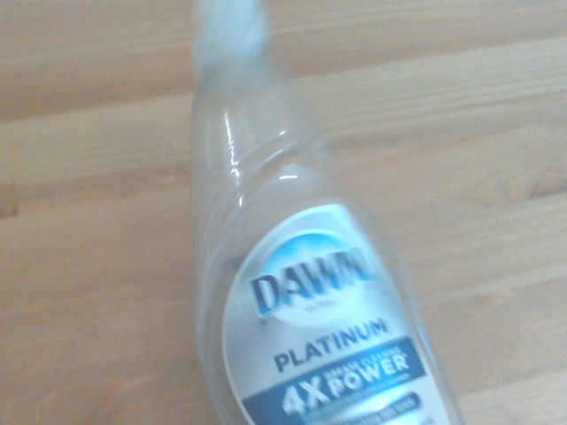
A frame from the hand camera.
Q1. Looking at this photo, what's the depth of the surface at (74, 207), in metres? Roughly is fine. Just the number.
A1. 0.30

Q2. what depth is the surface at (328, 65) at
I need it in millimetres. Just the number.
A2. 349

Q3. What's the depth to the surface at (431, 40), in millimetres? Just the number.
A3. 361

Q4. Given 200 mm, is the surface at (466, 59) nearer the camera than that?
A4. no

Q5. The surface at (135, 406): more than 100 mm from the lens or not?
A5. yes

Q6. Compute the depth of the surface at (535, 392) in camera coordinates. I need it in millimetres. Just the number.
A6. 277

